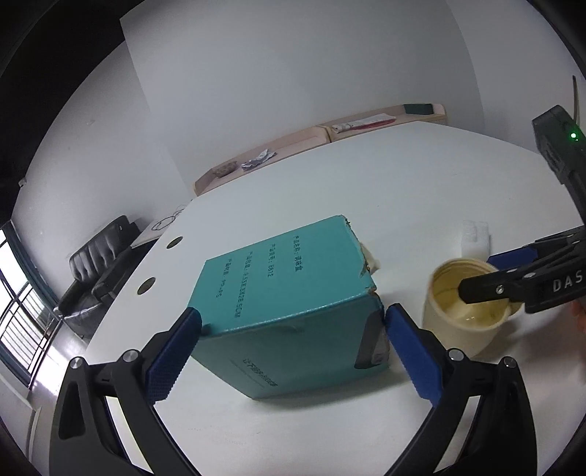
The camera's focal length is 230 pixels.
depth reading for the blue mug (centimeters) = Not in frame.
foreground pick, the black sofa vs pixel x=186, y=83 = pixel x=186, y=83
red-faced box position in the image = Not in the image.
the cream mug distance from lens (centimeters) = 13.1
pixel of the teal cardboard box = x=289, y=293
